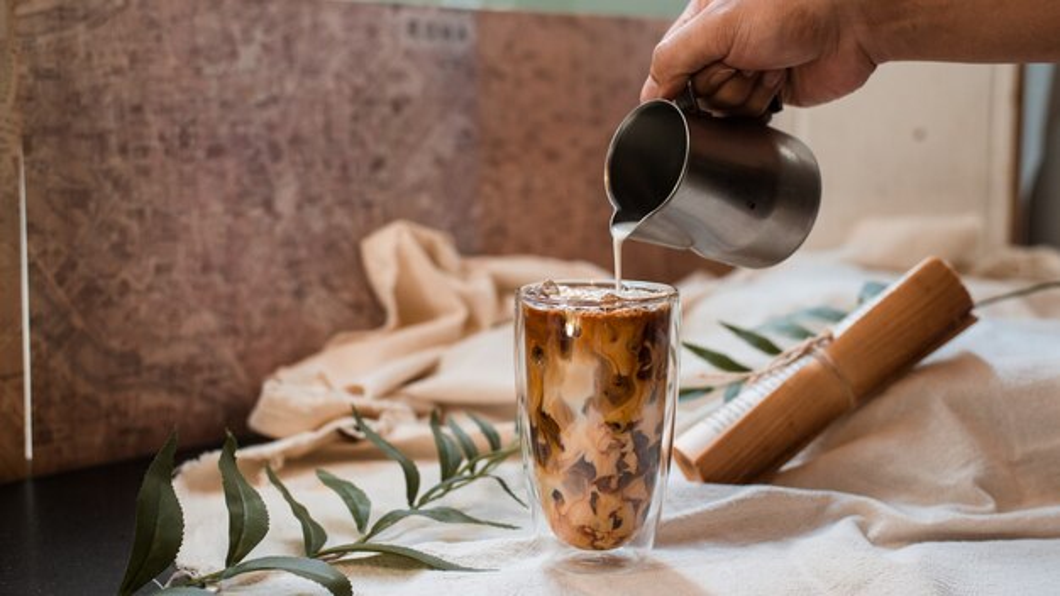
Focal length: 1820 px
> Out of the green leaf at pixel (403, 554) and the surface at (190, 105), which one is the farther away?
the surface at (190, 105)
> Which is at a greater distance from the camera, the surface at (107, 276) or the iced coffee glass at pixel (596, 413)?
the surface at (107, 276)
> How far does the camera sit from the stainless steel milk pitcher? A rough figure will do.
86 cm
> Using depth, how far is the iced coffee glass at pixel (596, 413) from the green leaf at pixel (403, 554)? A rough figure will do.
11 cm
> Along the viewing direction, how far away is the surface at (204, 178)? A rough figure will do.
110 cm
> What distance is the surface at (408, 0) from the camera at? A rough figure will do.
125 cm
